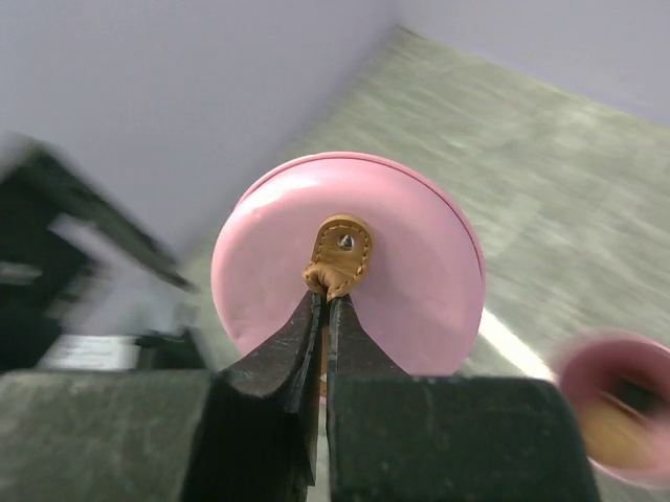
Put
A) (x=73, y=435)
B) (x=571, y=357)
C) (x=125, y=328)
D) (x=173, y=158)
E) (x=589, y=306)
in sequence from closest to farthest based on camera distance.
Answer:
1. (x=73, y=435)
2. (x=571, y=357)
3. (x=589, y=306)
4. (x=173, y=158)
5. (x=125, y=328)

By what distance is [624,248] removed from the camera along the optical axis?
1.594ft

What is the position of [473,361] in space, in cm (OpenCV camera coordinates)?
(16.4, 14.1, 51.4)

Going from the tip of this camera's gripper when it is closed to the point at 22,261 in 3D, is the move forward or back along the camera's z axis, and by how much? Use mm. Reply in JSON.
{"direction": "forward", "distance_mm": 103}

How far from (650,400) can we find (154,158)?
0.793m

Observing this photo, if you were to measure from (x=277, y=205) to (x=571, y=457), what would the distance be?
0.122 m

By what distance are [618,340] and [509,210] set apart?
0.940 ft

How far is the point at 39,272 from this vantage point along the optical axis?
10.25 inches

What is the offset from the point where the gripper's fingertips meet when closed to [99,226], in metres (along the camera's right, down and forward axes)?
(-0.143, -0.032, 0.100)

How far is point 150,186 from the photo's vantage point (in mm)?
775

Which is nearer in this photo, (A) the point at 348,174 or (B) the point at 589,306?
(A) the point at 348,174

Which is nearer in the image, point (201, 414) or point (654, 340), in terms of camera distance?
point (201, 414)

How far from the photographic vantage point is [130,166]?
28.94 inches

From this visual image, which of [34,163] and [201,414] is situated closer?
[201,414]

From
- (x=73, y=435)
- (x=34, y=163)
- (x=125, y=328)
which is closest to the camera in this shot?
(x=73, y=435)

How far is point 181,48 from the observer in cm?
67.3

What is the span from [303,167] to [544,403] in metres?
0.124

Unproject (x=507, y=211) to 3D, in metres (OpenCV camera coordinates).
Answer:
(0.232, -0.052, 0.579)

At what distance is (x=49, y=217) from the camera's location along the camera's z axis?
252 mm

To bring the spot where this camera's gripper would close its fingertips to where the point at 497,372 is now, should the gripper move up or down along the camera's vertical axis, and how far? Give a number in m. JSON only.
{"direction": "down", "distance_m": 0.132}

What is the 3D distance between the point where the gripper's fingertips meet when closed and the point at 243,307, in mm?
37

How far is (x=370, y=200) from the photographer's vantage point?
134 millimetres

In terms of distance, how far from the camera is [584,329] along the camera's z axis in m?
0.470

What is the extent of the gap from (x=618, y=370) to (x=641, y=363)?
47 mm

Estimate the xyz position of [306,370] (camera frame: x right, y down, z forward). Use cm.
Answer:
(-0.7, 2.3, 7.8)

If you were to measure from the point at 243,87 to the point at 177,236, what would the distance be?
0.336 meters

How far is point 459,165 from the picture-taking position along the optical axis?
0.653m
